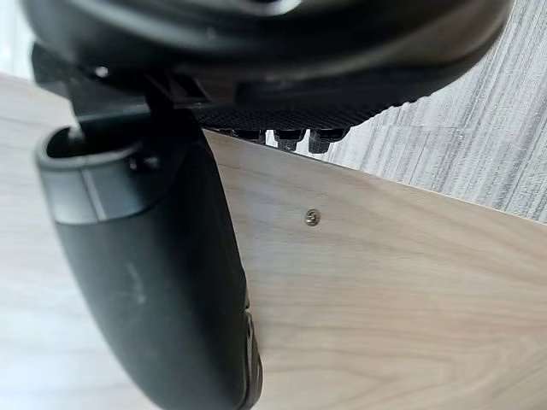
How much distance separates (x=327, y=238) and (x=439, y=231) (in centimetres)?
7.6

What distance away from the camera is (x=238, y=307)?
7.1cm

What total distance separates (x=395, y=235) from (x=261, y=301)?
81 mm

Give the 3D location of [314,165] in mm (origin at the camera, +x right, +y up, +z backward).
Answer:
(16, 19, -115)

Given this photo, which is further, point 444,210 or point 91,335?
point 444,210

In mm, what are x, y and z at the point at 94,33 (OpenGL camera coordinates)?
(-29, 28, -41)

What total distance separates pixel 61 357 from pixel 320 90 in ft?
0.404

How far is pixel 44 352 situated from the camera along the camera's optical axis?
0.293ft

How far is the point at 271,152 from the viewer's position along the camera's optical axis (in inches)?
4.25

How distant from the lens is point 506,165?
2.376 ft

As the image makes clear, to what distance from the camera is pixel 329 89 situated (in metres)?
0.053

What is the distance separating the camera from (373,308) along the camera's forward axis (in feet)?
0.487

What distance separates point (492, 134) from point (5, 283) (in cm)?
97.6

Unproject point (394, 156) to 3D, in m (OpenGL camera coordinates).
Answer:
(0.382, 0.167, -0.853)

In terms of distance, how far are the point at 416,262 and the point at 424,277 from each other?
0.043 ft

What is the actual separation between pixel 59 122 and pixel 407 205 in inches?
5.97

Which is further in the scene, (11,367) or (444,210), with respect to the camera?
(444,210)

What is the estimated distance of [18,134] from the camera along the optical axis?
2.94 inches

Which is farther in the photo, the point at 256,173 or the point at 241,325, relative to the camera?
the point at 256,173

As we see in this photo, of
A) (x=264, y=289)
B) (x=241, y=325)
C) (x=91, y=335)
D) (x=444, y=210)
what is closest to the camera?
(x=241, y=325)

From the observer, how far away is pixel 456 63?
0.056 m

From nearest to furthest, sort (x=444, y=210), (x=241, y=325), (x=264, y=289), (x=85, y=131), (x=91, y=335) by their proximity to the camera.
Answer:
(x=85, y=131), (x=241, y=325), (x=91, y=335), (x=264, y=289), (x=444, y=210)

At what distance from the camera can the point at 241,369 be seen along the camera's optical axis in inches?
3.00
